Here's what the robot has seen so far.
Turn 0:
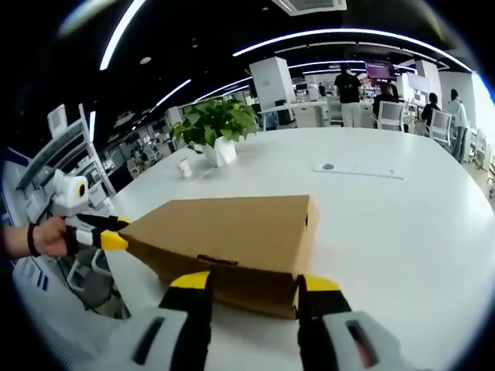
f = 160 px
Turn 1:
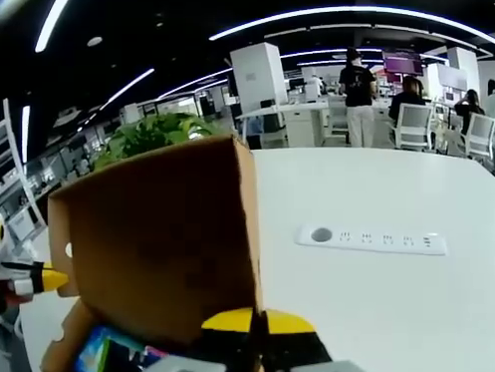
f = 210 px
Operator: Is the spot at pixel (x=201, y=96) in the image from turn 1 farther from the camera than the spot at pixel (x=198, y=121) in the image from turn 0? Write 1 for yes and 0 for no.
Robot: 1
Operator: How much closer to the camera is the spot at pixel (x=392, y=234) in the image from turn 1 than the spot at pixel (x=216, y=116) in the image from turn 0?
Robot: 0.26 m.
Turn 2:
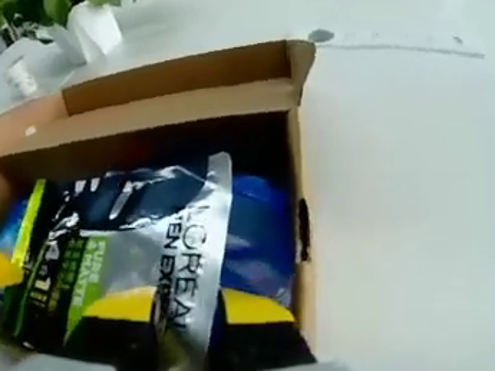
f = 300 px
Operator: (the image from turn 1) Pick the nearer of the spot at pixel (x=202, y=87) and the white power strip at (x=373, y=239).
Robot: The white power strip at (x=373, y=239).
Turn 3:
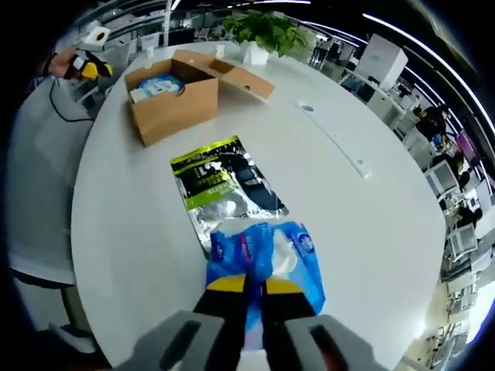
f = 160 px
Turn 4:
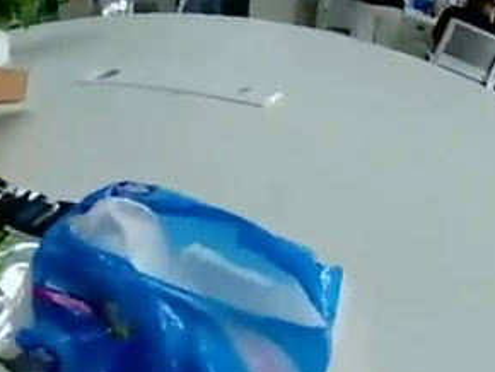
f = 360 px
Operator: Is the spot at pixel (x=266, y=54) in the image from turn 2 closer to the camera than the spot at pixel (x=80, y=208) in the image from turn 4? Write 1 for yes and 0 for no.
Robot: 0
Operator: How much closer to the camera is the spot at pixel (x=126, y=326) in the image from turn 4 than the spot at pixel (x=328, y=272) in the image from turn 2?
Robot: 0.08 m.
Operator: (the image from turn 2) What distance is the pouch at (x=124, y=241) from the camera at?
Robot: 0.14 m.
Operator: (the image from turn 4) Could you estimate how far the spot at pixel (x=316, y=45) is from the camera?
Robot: 0.72 m.
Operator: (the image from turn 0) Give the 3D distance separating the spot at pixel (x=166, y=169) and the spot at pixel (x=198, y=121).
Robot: 0.65 m.
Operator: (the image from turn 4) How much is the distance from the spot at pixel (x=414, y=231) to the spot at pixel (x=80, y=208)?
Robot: 0.22 m.
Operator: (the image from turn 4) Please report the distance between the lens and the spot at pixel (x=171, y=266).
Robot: 0.12 m.
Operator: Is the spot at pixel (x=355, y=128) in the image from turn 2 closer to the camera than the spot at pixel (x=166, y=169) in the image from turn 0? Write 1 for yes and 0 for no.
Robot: 1
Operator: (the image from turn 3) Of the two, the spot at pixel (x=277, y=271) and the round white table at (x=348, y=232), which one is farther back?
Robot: The round white table at (x=348, y=232).
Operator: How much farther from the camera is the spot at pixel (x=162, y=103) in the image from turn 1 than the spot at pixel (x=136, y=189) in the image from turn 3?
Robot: 5.43 m.
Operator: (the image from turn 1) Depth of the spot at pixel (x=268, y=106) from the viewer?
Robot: 4.98 m.
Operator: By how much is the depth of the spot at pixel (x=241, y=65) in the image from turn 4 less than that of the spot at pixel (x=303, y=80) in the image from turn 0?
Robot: 4.29 m.
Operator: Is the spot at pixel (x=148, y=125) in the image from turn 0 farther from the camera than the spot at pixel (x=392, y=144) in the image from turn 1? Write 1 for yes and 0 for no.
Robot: 1
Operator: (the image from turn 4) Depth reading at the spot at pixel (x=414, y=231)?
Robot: 0.24 m.
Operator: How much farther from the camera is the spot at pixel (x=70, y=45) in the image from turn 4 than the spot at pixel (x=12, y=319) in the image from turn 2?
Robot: 0.58 m.
